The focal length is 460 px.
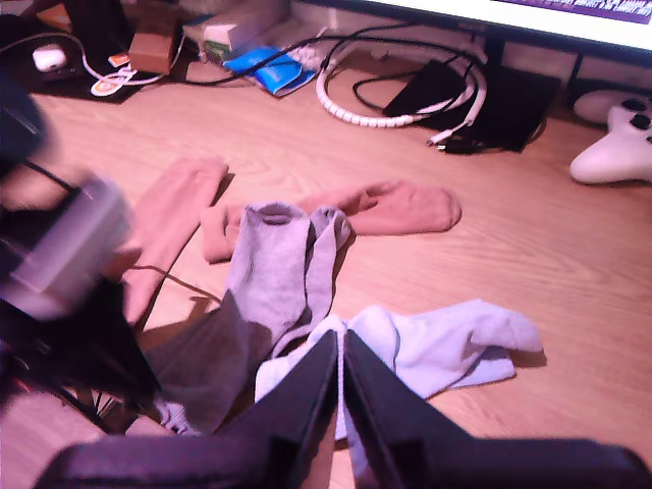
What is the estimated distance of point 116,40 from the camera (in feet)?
2.345

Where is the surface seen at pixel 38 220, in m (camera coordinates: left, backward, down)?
(0.128, -0.202, -0.012)

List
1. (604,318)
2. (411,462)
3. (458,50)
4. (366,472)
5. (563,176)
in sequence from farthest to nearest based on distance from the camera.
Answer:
(458,50)
(563,176)
(604,318)
(366,472)
(411,462)

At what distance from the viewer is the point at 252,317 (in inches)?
15.18

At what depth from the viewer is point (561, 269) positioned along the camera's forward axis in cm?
41.9

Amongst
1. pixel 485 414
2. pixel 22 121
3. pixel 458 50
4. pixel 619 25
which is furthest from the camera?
pixel 458 50

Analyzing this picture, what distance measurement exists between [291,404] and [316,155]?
1.613ft

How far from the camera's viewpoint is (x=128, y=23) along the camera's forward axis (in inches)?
29.19

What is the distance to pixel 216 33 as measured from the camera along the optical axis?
0.673 m

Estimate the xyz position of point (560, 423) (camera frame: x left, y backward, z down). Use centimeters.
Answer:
(-16.1, -32.7, 12.4)

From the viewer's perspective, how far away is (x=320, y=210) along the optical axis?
1.473 ft

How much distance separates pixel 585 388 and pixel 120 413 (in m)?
0.349

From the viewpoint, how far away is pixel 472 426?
1.082ft

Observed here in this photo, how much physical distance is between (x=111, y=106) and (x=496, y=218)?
0.549 m

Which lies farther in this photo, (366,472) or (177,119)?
(177,119)

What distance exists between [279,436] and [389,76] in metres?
0.665

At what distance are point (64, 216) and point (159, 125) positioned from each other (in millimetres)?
462

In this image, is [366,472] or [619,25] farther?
[619,25]

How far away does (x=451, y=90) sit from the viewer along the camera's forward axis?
0.612m

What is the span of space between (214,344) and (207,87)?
448mm

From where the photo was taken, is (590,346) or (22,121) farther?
(590,346)

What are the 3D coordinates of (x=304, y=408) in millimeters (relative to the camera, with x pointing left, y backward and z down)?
(5, -87, 30)

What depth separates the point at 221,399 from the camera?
0.337 meters
